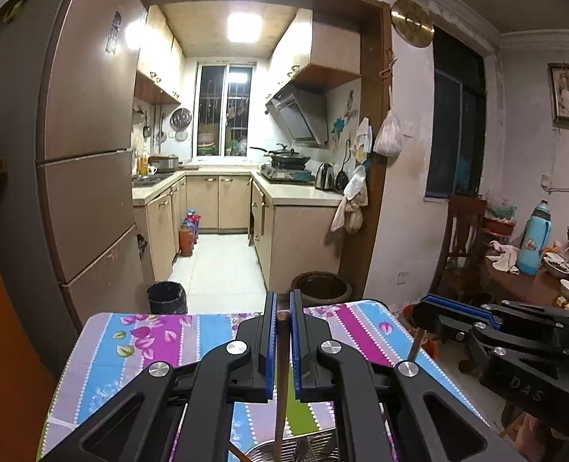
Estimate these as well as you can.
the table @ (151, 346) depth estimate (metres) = 0.43
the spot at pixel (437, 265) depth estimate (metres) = 1.70
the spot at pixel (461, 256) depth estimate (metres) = 1.58
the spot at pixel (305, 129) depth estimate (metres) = 2.18
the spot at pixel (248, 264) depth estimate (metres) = 2.36
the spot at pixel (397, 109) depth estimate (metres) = 1.21
